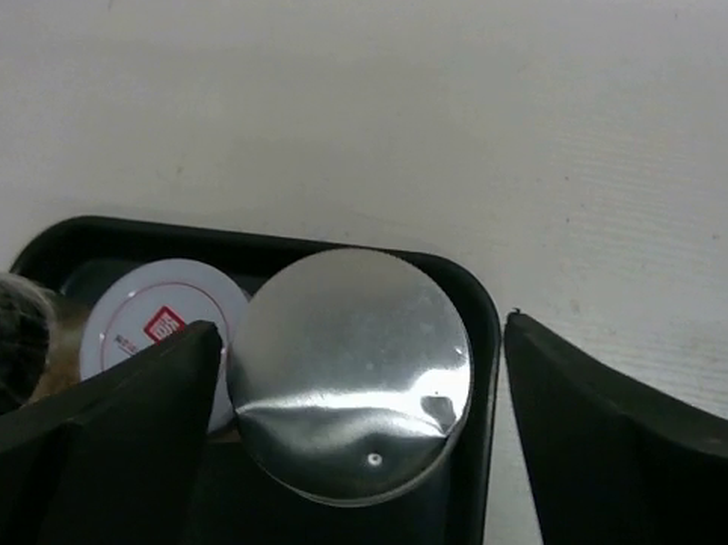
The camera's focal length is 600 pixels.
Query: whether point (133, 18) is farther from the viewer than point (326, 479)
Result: yes
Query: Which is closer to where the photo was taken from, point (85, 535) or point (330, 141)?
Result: point (85, 535)
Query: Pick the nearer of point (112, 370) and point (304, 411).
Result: point (112, 370)
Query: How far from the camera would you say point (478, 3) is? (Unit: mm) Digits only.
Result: 338
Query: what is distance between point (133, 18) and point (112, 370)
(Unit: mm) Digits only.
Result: 321
